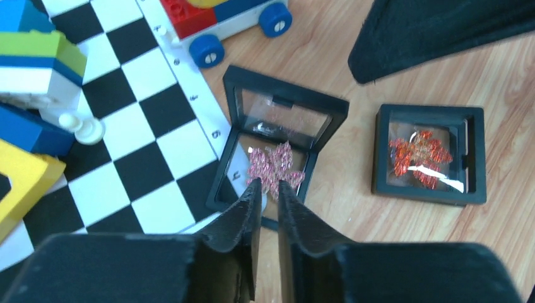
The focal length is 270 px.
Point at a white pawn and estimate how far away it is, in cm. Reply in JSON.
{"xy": [88, 129], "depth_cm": 20.6}
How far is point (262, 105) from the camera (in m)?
0.155
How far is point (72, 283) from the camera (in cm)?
3.1
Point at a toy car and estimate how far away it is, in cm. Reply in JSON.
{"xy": [207, 24], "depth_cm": 20.5}
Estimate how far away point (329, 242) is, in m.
0.070
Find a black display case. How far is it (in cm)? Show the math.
Position in the image: (429, 137)
Endpoints: (428, 201), (432, 106)
Size in pixels = sqrt((432 - 428)**2 + (201 - 106)**2) = 95 px
Real size ~ 7.2 cm
Depth = focal length * real size / size in pixels = 270 * 7.2 / 95 = 20.5 cm
